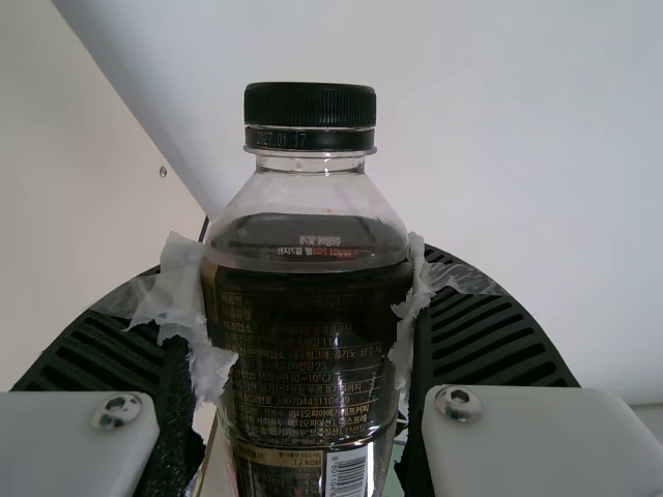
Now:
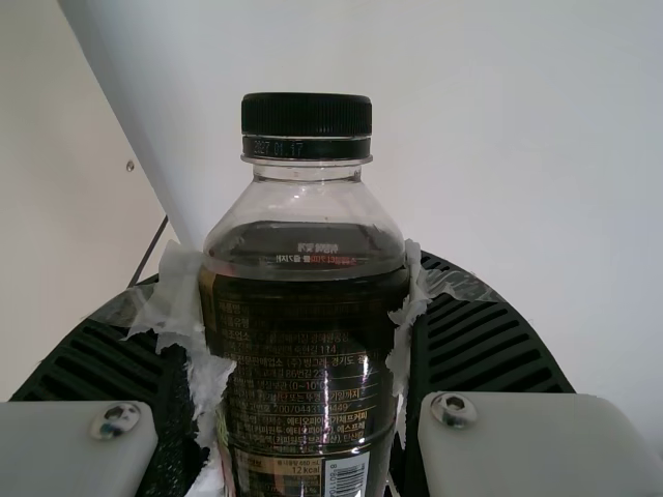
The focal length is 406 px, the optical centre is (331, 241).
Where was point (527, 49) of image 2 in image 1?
out of view
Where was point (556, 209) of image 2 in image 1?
[616, 140]
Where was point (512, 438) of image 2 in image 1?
on the gripper
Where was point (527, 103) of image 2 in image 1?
[565, 26]
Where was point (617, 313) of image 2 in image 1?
out of view
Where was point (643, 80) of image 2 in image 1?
out of view
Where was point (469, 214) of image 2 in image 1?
[518, 165]
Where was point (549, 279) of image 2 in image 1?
[619, 219]
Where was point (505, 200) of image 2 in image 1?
[555, 141]
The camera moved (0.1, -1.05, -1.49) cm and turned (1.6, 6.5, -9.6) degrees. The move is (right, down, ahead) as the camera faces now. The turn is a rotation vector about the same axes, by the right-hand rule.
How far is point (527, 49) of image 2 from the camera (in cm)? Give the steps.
Same point in image 1: out of view, so can't triangulate
Depth by eye: about 37.9 cm
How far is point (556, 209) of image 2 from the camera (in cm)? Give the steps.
Same point in image 1: (616, 140)
Lens distortion: small
With the camera's turn undone = (616, 140) rotated by (-1.6, -6.5, 9.6) degrees = (562, 200)
Parallax in y = 200 - 209 = -9 px, too small to triangulate
Depth by eye: about 53.5 cm
